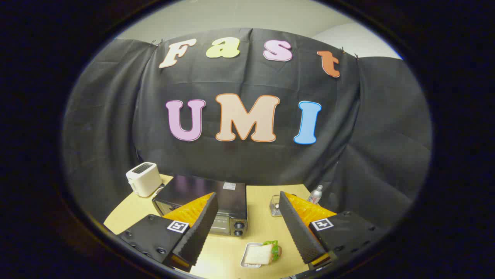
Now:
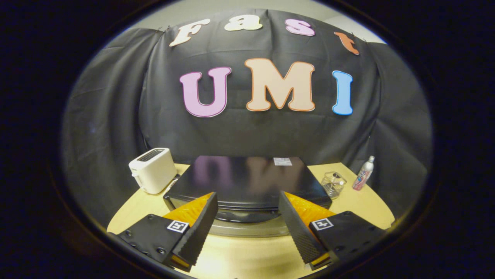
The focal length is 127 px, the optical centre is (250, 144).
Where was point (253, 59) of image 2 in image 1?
[222, 94]
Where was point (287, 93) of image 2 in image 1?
[251, 127]
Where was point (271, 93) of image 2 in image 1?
[236, 126]
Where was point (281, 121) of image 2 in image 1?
[245, 149]
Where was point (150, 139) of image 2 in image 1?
[141, 152]
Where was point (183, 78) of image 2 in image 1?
[169, 104]
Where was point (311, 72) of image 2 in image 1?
[276, 105]
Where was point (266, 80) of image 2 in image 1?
[232, 114]
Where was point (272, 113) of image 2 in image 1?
[238, 142]
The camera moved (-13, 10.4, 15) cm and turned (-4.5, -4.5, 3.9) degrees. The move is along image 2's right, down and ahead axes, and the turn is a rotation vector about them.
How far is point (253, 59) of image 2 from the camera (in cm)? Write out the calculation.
In image 1: (222, 94)
Lens distortion: too large to triangulate
Depth ≈ 48.1 cm
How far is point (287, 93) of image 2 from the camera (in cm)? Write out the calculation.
In image 1: (251, 127)
Lens distortion: too large to triangulate
Depth ≈ 54.8 cm
